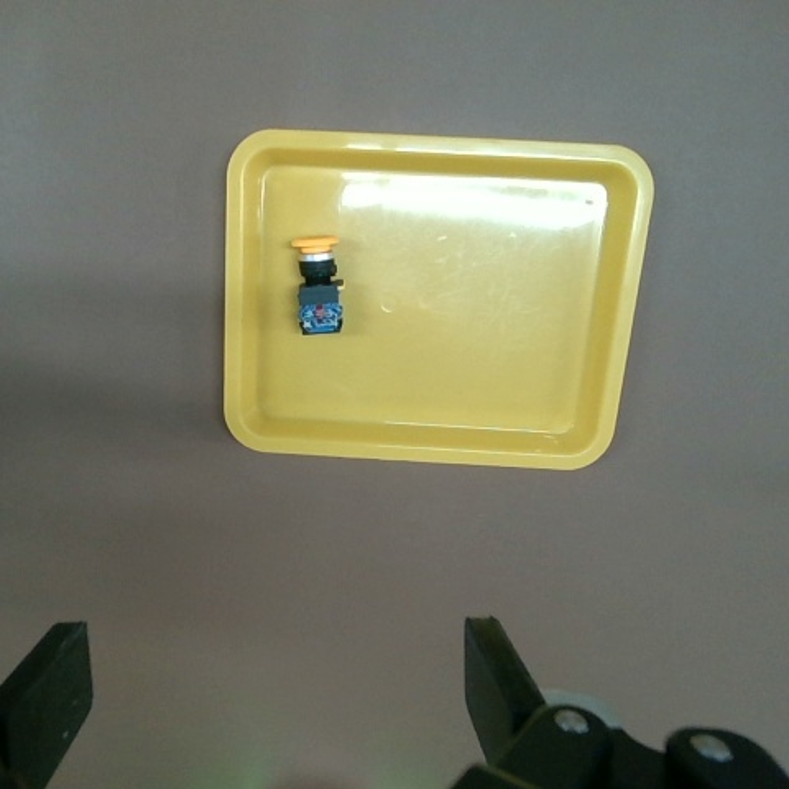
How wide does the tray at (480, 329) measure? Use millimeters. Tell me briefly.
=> Measured across, the tray at (480, 329) comes to 335 millimeters.
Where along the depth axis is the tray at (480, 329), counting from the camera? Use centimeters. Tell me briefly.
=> The range from the camera to the tray at (480, 329) is 54.7 centimeters.
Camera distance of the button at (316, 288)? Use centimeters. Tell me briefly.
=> The camera sees the button at (316, 288) at a depth of 51.8 centimeters.
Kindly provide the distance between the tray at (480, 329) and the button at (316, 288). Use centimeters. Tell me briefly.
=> The tray at (480, 329) and the button at (316, 288) sit about 14.7 centimeters from each other.
